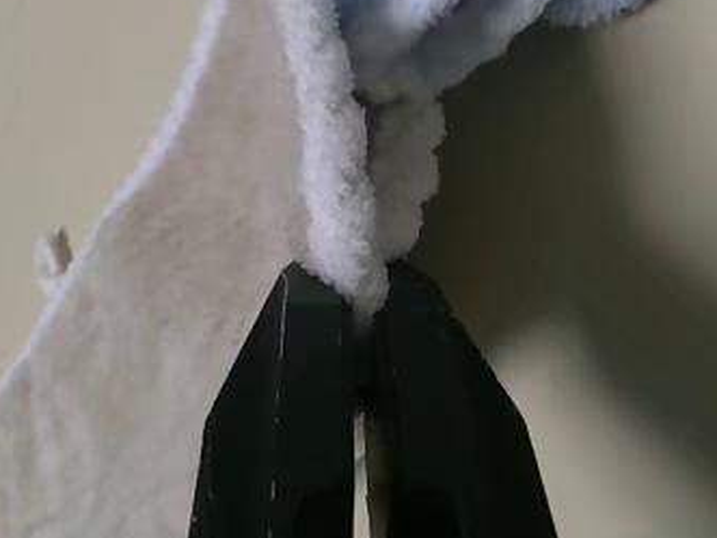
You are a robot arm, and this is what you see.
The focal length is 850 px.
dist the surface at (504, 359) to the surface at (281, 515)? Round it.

3 inches

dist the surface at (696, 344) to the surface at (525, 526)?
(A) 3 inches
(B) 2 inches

(B)

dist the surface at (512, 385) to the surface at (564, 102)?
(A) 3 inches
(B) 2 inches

(B)

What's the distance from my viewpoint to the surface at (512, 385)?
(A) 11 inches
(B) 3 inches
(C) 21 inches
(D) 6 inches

(D)

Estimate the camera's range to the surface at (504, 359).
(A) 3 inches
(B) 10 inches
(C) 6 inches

(C)

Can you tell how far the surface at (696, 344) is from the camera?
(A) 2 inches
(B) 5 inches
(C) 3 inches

(B)

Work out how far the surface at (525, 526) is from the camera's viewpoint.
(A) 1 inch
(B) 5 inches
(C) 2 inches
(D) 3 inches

(D)

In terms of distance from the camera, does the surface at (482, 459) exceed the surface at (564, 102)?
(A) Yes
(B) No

(B)

